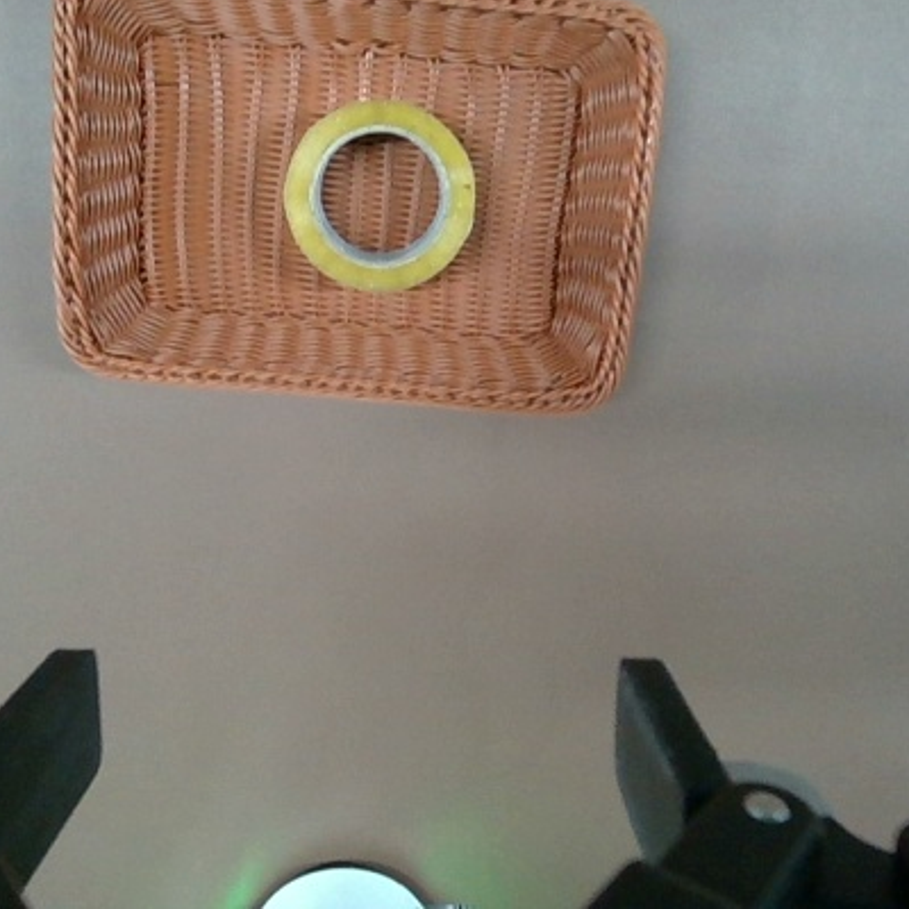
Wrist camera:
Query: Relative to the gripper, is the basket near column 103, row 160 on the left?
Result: yes
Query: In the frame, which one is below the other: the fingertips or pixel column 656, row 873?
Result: pixel column 656, row 873
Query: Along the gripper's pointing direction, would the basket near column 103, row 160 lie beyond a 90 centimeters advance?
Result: no
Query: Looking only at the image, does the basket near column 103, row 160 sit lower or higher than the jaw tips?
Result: higher
